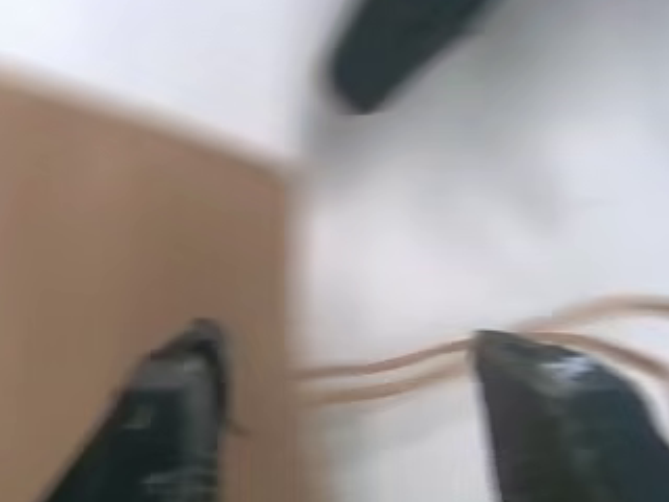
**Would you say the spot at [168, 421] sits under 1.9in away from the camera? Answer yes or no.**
no

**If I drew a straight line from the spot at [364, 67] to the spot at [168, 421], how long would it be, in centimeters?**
Around 16.1cm.

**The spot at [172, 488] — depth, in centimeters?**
It's 6.9cm away.

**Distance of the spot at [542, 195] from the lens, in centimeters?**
26.6cm.

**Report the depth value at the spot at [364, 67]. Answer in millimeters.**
222mm.

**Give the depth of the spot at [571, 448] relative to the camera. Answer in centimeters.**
7.2cm or so.

